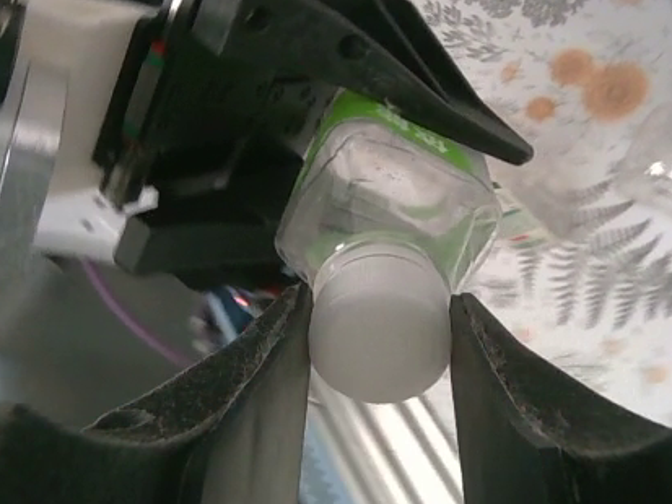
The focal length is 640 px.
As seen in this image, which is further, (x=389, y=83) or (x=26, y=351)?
(x=26, y=351)

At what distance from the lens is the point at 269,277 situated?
0.565m

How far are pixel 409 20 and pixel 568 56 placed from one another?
298 millimetres

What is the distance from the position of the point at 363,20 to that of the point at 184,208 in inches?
3.38

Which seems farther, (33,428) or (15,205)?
(15,205)

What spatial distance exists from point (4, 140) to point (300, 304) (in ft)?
0.226

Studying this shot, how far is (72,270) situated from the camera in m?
0.804

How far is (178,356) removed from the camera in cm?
65.2

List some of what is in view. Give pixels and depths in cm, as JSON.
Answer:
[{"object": "white cap", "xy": [379, 338], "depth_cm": 13.9}]

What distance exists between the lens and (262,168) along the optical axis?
0.798ft

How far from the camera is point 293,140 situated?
0.247 m

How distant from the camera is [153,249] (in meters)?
0.198

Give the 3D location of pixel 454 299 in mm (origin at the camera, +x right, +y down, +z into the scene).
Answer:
(26, 11, 140)

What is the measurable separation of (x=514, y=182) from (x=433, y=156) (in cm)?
30.8

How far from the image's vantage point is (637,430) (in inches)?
1.52

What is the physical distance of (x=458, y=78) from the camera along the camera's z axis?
0.737ft

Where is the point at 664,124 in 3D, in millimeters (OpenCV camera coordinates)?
(225, -87, 416)

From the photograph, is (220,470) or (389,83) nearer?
(220,470)
